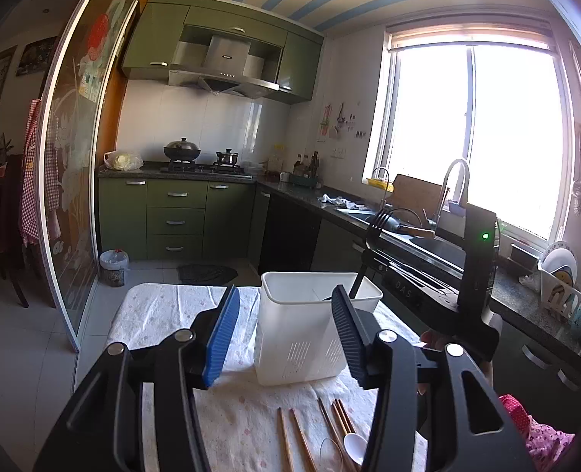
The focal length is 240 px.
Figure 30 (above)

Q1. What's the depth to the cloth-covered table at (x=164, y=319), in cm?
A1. 35.4 centimeters

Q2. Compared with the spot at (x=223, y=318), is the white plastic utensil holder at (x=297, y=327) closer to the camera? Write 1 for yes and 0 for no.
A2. 0

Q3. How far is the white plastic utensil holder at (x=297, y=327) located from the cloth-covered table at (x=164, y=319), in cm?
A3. 26.0 centimeters

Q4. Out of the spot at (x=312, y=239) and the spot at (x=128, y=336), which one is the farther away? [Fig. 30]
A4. The spot at (x=312, y=239)

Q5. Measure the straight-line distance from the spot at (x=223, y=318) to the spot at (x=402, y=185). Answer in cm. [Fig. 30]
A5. 149.9 centimeters

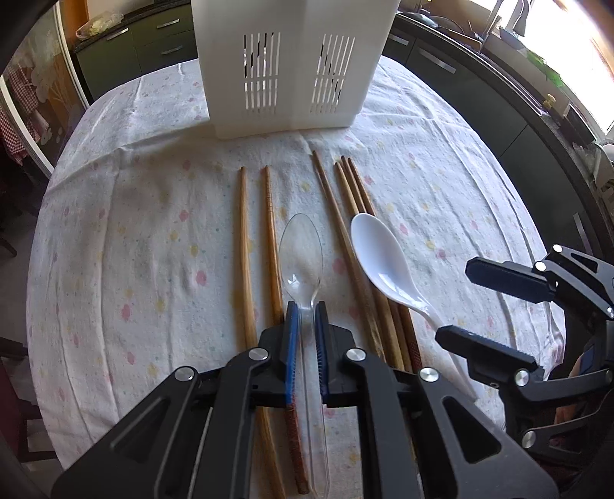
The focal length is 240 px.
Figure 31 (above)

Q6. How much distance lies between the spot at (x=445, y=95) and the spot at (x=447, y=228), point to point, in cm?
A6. 58.4 centimeters

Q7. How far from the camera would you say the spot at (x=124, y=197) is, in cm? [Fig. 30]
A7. 138.8 centimeters

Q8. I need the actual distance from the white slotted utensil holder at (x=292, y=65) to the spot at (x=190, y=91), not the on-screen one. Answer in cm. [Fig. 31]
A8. 17.2 centimeters

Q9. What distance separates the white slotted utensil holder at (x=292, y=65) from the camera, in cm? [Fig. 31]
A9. 12.9 centimeters

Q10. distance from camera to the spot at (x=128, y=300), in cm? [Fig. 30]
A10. 36.8 centimeters

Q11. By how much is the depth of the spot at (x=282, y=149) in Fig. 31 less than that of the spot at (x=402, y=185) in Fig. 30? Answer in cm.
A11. 116.8 centimeters

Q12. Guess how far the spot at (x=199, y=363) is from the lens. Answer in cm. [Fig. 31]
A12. 11.4 centimeters

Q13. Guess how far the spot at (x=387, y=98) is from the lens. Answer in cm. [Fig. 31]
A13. 24.7 centimeters

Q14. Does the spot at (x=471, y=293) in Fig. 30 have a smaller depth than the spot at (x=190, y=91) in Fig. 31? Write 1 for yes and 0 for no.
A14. 1

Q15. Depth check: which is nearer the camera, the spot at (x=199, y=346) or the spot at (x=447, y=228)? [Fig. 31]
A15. The spot at (x=199, y=346)

